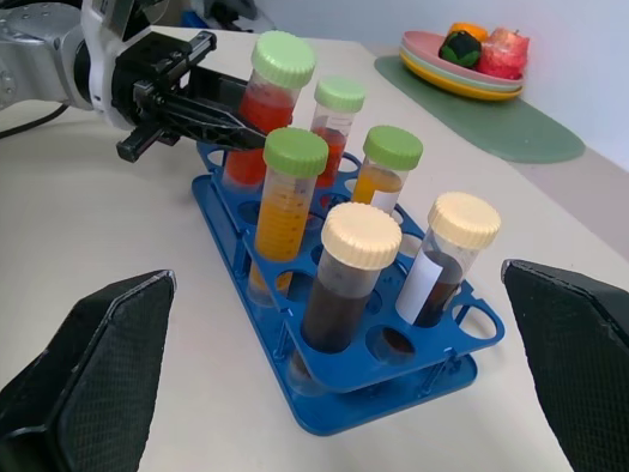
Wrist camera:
Q1. Which has the lower depth value, the spot at x=280, y=205 or the spot at x=92, y=215?
[A] the spot at x=92, y=215
[B] the spot at x=280, y=205
A1. B

Q2. The spot at x=270, y=186 and the spot at x=259, y=112: which of them is farther from the lens?
[A] the spot at x=270, y=186
[B] the spot at x=259, y=112
A2. B

Q3. How far is the spot at x=280, y=205 from the spot at x=182, y=46?
[A] 15.1 cm
[B] 25.4 cm
A3. A

Q4. Estimate the real-world distance between the spot at x=457, y=417 and the spot at x=259, y=112.
[A] 22.2 cm
[B] 10.3 cm
A4. A

